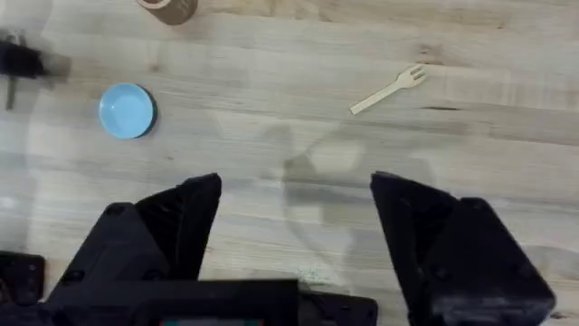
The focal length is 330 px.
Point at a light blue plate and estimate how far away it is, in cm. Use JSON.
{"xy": [125, 108], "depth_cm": 47.6}
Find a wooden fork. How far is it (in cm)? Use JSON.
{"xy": [411, 77], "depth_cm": 45.2}
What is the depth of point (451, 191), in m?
0.462
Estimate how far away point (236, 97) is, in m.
0.471
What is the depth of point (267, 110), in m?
0.469
